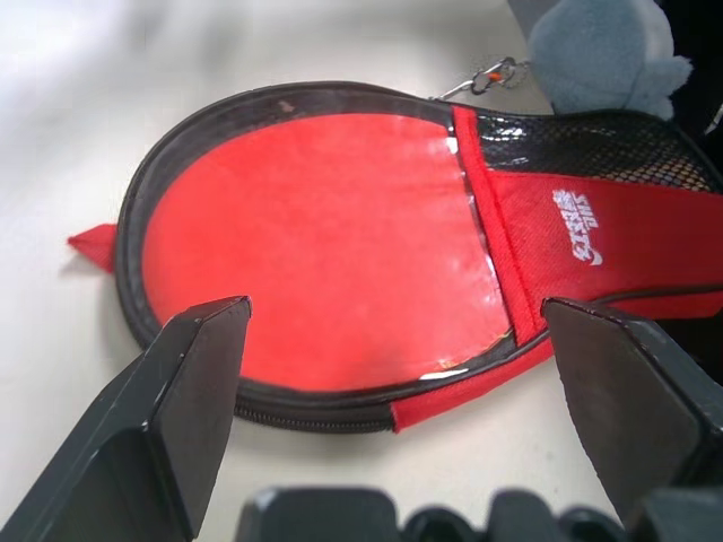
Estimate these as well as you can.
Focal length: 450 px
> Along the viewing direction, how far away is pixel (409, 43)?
28.1 cm
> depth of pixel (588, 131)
20.6 cm
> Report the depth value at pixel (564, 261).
17.1 cm
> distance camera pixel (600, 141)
20.3 cm
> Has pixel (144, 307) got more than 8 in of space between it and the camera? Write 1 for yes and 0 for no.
0
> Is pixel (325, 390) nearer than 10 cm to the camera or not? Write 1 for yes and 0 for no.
0
